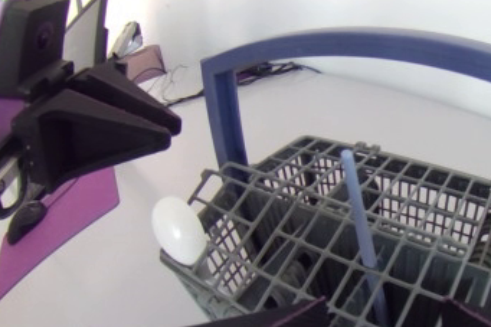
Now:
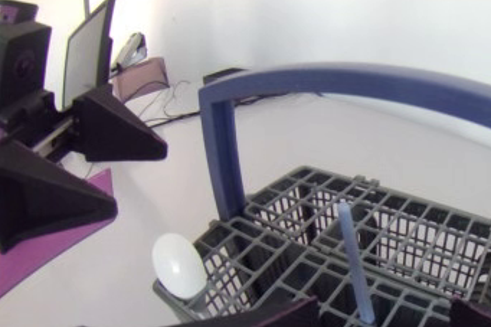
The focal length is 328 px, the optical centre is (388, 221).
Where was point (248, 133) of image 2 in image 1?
[248, 111]
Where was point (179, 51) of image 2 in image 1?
[174, 37]
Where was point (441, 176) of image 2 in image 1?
[441, 145]
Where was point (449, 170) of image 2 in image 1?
[450, 140]
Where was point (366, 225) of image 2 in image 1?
[368, 187]
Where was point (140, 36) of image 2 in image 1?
[135, 25]
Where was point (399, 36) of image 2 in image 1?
[396, 10]
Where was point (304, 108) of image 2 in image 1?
[303, 86]
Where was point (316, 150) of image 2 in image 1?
[316, 123]
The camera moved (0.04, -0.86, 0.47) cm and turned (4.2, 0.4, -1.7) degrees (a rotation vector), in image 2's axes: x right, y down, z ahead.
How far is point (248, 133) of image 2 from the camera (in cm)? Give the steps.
Same point in image 1: (248, 111)
Lens distortion: too large to triangulate
Depth by eye ≈ 59.8 cm
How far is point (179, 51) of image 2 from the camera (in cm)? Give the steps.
Same point in image 1: (174, 37)
Lens distortion: too large to triangulate
Depth by eye ≈ 129.7 cm
